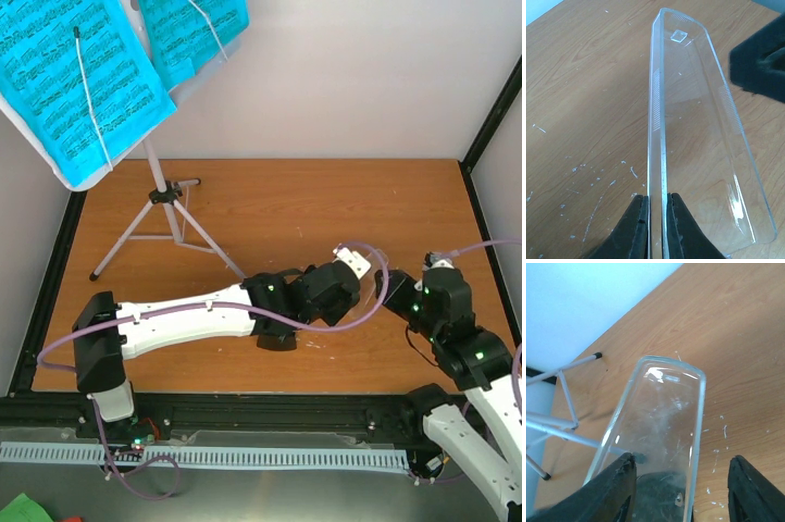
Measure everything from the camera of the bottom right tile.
Q: Looking at the image, how far left or right of the fingertips is the tripod legs located at column 538, row 423? No need to be exact.
A: Left by 27 cm
Q: How far is it, along the gripper's heading, from the fingertips to the tripod legs located at column 538, row 423? No need to be exact.
A: Around 25 cm
